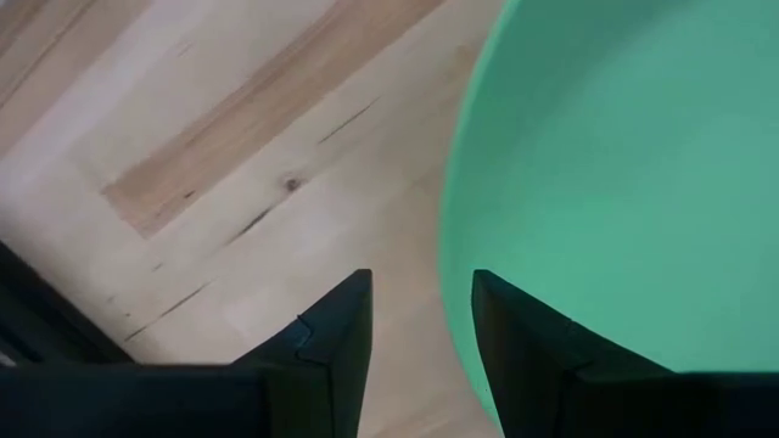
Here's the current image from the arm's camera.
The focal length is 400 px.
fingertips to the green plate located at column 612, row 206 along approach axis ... 3.7 cm
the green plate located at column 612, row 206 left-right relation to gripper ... Right
